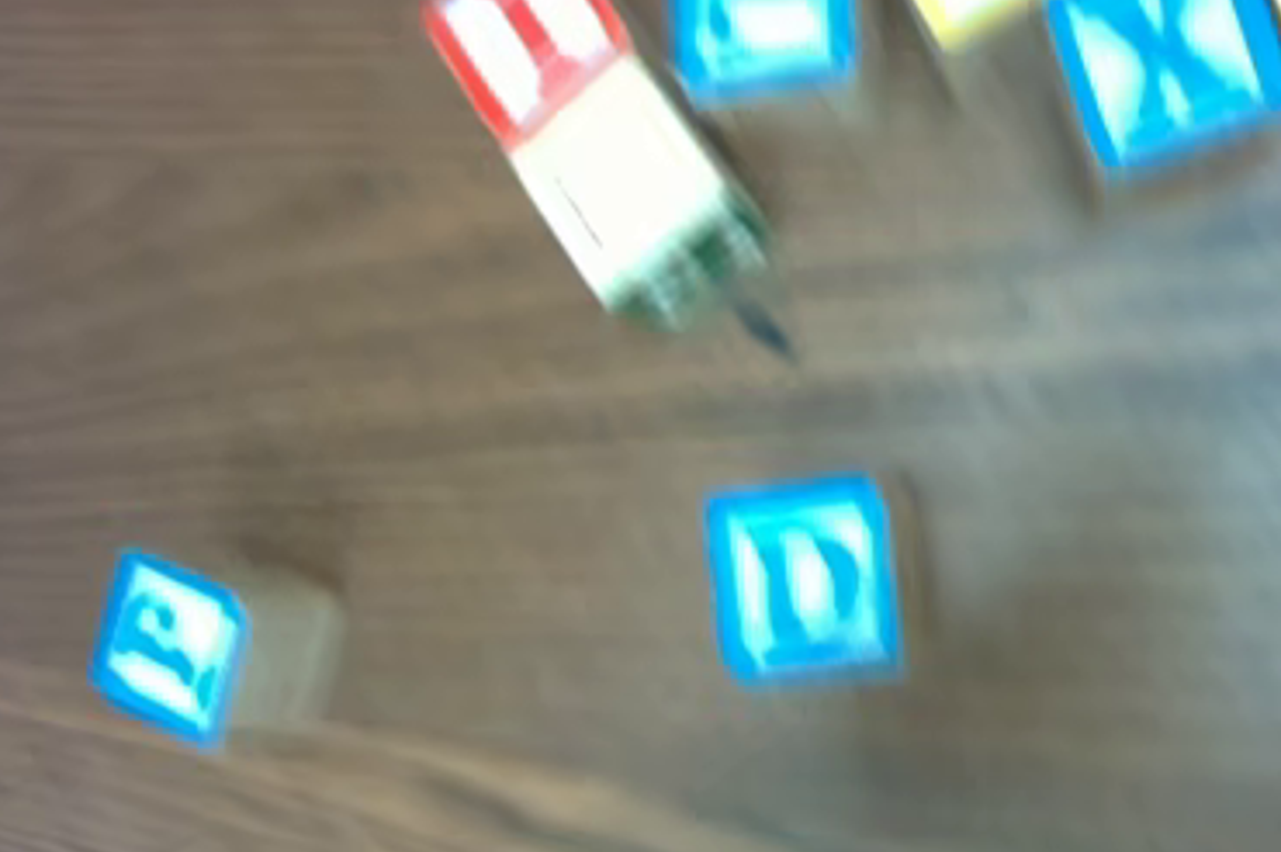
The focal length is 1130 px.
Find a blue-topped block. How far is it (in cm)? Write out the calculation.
Position in the image: (1165, 25)
Opposite edges: (1068, 86), (1272, 18)
Size in pixels = √((1272 − 1068)² + (86 − 18)²) = 215 px
True size ≈ 3.0 cm
Depth = focal length × true size / size in pixels = 1130 × 3.0 / 215 = 15.8 cm
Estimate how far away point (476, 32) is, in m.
0.196
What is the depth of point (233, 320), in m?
0.249
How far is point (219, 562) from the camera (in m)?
0.251
